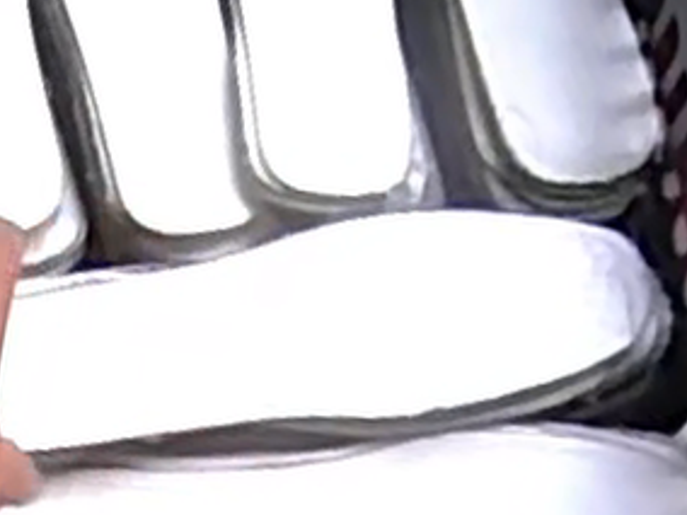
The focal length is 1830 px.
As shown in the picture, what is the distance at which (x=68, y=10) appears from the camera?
64.5cm

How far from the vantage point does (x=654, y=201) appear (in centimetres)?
63.8

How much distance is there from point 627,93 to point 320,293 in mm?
131

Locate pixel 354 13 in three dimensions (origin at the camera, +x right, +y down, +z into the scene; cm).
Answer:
(0.4, -8.8, 65.4)

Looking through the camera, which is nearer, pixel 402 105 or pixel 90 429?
pixel 90 429

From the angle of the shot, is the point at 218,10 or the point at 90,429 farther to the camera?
the point at 218,10

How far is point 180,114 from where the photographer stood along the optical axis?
63.5 centimetres

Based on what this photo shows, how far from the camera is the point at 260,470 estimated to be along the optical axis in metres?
0.60

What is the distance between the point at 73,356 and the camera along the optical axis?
58.6 centimetres

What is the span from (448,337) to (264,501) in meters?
0.08

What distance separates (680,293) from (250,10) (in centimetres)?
17.9

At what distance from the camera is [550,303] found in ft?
1.98

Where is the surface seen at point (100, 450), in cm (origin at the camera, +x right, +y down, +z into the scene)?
(-7.8, 6.2, 58.8)

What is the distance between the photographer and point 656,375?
0.64 m

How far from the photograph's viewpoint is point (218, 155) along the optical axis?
0.63m

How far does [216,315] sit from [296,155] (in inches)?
2.55

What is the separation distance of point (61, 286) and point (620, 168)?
194 mm

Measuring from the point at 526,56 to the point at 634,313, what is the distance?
103 mm

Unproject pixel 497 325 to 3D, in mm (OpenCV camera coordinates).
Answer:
(50, 22, 602)

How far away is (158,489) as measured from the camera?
591 mm
